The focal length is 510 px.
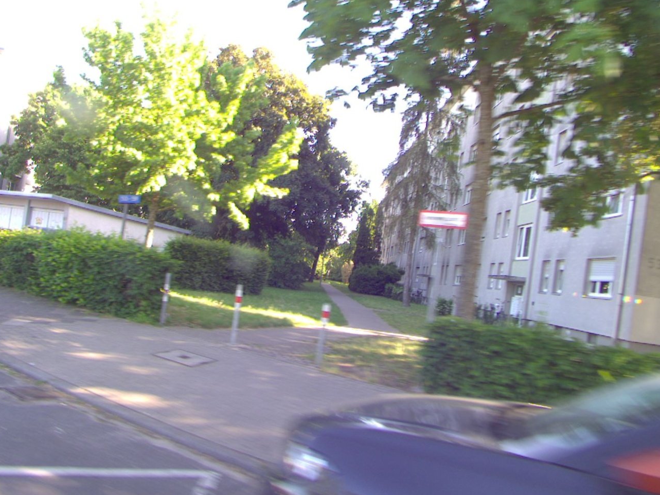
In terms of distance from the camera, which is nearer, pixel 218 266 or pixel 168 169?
pixel 168 169

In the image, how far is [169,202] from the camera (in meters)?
14.4

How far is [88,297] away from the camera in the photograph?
979 centimetres

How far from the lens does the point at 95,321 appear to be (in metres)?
8.94

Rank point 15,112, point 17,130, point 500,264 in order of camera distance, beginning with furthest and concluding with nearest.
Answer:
point 15,112, point 17,130, point 500,264

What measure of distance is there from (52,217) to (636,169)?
1939 centimetres

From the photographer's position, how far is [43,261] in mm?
10522

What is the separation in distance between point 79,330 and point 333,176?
30.1 metres

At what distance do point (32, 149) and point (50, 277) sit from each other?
1536 inches

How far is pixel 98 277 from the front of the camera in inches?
380

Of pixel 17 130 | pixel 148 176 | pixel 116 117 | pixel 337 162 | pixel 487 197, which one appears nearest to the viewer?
pixel 487 197

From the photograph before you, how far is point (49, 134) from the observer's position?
129 feet

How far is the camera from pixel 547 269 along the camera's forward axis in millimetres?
22133

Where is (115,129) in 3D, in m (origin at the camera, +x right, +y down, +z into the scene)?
(-5.84, -3.06, 13.56)

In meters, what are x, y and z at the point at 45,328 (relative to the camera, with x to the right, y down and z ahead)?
(-4.48, 1.22, 7.72)

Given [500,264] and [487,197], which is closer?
[487,197]

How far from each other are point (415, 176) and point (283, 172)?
665 inches

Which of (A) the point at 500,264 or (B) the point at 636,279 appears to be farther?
(A) the point at 500,264

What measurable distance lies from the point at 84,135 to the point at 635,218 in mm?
16181

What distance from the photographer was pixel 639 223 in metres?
16.1

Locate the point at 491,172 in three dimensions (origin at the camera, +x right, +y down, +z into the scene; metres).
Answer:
(2.41, -1.08, 7.85)

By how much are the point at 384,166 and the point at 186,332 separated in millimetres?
22401

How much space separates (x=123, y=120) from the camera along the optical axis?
12896 mm
